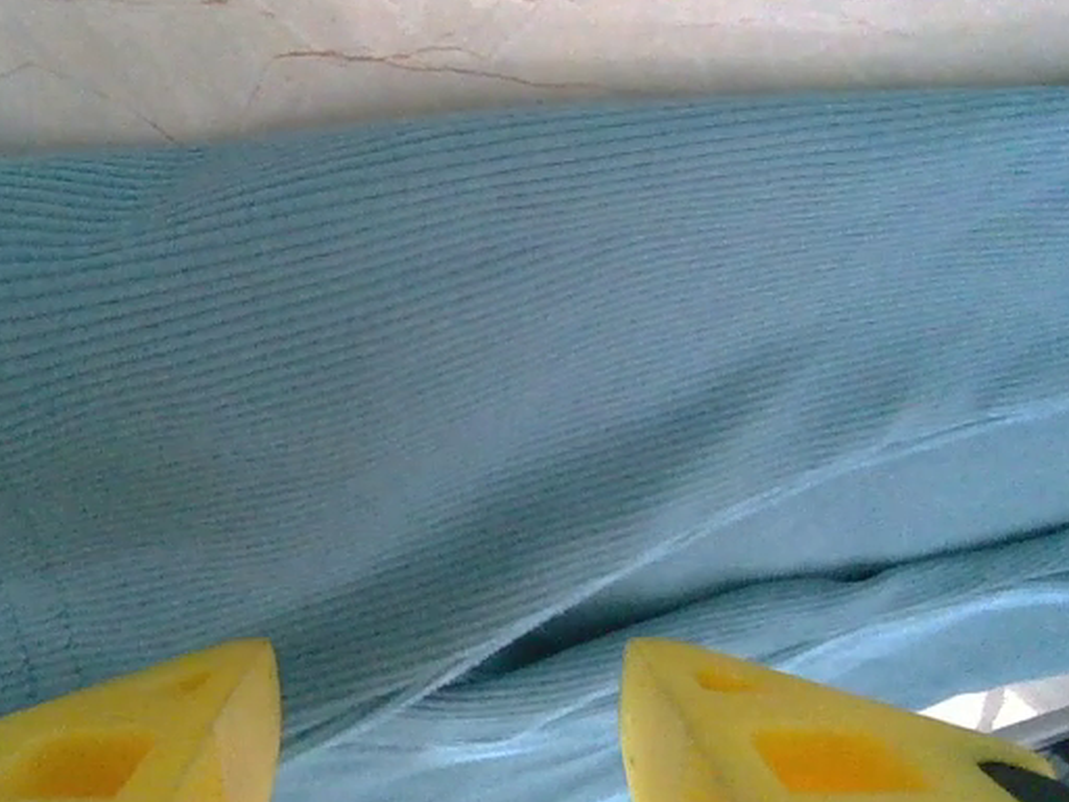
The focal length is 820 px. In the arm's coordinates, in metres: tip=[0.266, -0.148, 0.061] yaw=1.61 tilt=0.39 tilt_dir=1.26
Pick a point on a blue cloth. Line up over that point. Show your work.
Blue cloth: at (447, 406)
Spot straight below the gripper: (370, 509)
Offset right in the image ~ 0.013 m
Offset up in the image ~ 0.014 m
Image right, in the arm's axes = (cos(yaw), sin(yaw)) = (cos(1.61), sin(1.61)) = (-0.039, 0.999)
Image up, in the arm's axes = (-sin(yaw), cos(yaw)) = (-0.999, -0.039)
Move = offset right * image right + offset up * image up = 0.013 * (-0.039, 0.999) + 0.014 * (-0.999, -0.039) = (-0.014, 0.012) m
Target = tip + move = (0.266, -0.148) + (-0.014, 0.012) = (0.252, -0.136) m
Length of the move = sqrt((-0.014)**2 + 0.012**2) = 0.018 m
Lined up already (within 0.02 m)? 0.018 < 0.02, so yes
